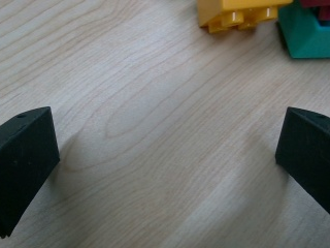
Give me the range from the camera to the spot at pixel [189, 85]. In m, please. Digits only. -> 0.109
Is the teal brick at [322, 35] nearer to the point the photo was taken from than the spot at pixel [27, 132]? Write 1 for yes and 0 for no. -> 0
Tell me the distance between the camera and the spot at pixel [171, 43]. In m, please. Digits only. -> 0.118
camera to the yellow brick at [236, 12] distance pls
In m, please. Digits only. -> 0.097
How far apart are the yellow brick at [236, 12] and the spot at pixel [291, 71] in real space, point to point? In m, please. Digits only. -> 0.043
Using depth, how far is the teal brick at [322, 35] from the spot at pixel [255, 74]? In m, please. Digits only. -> 0.030
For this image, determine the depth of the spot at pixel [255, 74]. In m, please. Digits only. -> 0.114
